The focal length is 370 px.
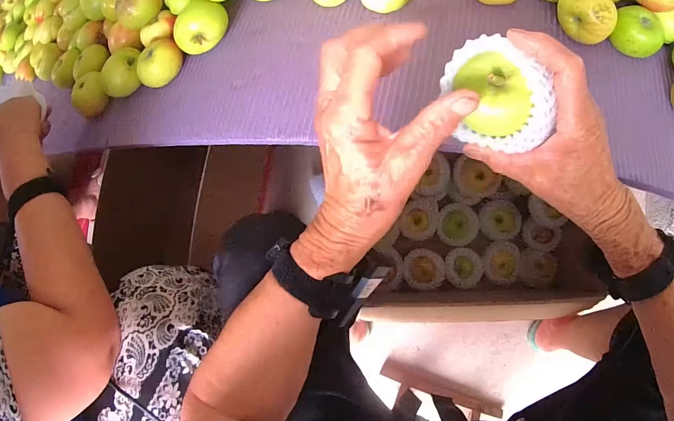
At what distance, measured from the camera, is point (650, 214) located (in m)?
0.61

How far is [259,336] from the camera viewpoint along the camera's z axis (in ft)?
0.83

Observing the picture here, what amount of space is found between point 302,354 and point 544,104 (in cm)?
24.6

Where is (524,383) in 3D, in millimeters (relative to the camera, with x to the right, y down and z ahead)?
(375, 348, 619)

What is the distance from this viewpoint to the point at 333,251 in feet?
0.78

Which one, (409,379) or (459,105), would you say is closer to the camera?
(459,105)

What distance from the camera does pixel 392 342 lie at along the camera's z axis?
27.97 inches

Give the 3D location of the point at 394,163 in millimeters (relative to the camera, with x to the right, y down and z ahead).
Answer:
(32, -27, 206)

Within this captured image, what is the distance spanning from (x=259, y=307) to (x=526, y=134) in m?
0.21

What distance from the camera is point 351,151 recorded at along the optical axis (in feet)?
0.68

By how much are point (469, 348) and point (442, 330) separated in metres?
0.07

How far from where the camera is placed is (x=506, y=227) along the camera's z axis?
0.64 meters

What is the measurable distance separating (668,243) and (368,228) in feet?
0.74

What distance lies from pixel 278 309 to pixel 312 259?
47 mm

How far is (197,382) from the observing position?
0.27 meters

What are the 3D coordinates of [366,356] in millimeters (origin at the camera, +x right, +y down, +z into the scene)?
(53, 290, 696)

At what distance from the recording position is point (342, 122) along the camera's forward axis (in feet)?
0.66

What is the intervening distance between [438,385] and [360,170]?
0.62m

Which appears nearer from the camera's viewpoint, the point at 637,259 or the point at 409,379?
the point at 637,259

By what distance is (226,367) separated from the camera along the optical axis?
0.845 ft
